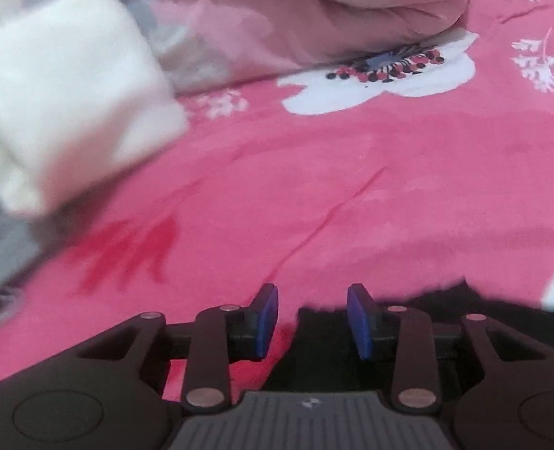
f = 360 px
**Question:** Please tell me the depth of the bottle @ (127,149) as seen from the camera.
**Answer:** This image doesn't seem to have a bottle in it.

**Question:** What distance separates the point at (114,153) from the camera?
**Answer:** 336 mm

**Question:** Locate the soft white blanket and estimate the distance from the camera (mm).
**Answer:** (59,113), 279 mm

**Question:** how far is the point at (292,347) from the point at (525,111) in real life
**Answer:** 265 mm

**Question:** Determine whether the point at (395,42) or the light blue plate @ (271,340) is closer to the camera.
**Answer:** I don't see a light blue plate.

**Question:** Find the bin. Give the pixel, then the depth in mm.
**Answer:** No bin in view, so I can't say.

